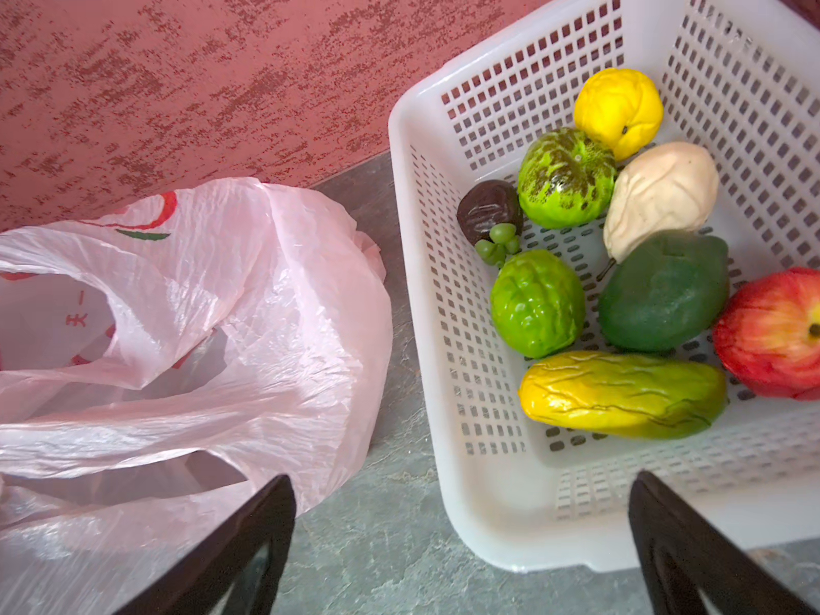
the green fruit at (536,295) / the plastic bag at (211,280) distance ... 21.4 centimetres
the green fruit at (536,295) measured width ... 6.5 centimetres
nearest to cam (the yellow fruit at (618,114)|the green fruit at (536,295)) ... the green fruit
lens-to-plastic bag distance ... 22.8 centimetres
